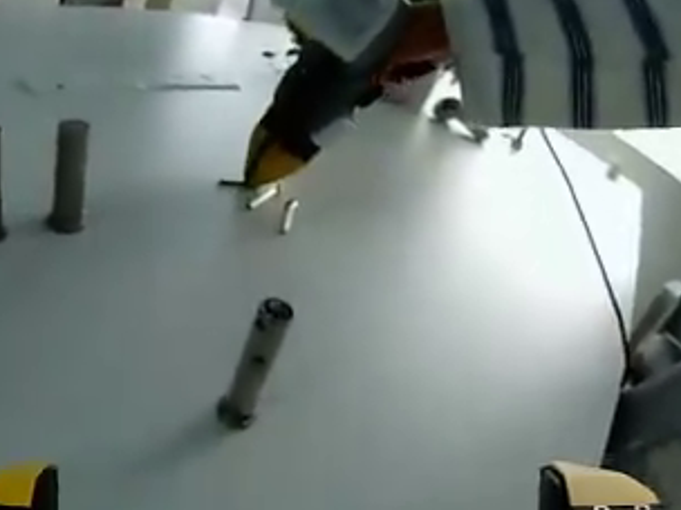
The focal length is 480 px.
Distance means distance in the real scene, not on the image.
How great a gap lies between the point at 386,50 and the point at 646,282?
92.86 inches

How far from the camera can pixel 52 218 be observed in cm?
24.6

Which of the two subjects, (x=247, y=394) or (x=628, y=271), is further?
(x=628, y=271)

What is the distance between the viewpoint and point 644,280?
2.080m

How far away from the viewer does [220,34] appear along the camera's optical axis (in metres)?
0.937

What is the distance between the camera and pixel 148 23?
0.837 m

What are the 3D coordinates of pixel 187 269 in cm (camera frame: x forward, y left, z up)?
(26.5, 8.8, -0.8)

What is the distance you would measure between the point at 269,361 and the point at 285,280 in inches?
4.72

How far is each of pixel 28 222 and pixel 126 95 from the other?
27.4cm

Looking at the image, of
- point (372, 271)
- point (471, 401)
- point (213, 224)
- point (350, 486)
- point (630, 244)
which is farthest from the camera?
point (630, 244)

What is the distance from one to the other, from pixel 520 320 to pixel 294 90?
253mm

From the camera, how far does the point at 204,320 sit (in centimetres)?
23.7

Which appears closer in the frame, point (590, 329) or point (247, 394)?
point (247, 394)

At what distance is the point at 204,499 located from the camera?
0.158 metres

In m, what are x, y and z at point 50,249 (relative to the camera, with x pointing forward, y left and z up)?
(0.232, 0.162, 0.004)

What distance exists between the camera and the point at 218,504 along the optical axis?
159mm

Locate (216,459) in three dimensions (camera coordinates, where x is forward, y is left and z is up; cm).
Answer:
(17.5, 4.9, -8.3)

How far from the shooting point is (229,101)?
0.548m

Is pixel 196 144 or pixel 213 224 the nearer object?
pixel 213 224

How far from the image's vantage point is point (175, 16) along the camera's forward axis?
100.1 cm

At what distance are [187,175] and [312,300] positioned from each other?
6.10 inches

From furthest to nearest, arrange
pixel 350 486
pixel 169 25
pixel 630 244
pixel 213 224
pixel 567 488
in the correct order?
1. pixel 169 25
2. pixel 630 244
3. pixel 213 224
4. pixel 350 486
5. pixel 567 488

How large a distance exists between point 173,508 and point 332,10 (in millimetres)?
280
